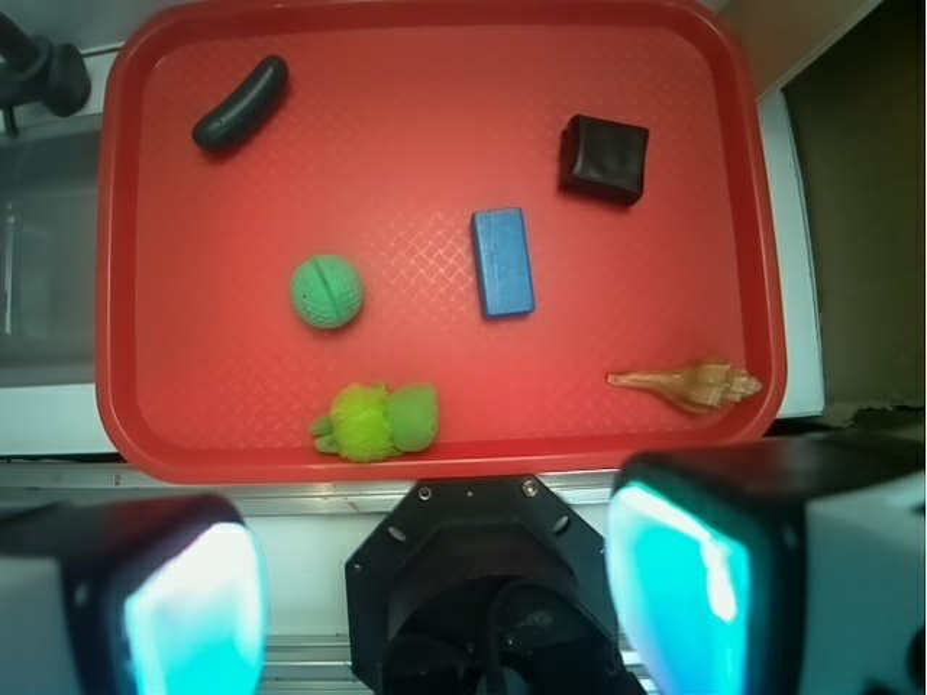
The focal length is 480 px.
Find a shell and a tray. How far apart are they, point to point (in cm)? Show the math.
Shell: pixel (694, 387), depth ~ 27.1 cm
Tray: pixel (433, 86), depth ~ 29.8 cm
Offset across the image ~ 24.2 cm
Depth offset = 29.8 - 27.1 = 2.7 cm
Total distance = sqrt(offset across the image**2 + depth offset**2) = sqrt(24.2**2 + 2.7**2) = 24.4 cm
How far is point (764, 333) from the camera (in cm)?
27.7
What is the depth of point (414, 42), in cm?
29.9
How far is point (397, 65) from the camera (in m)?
0.298
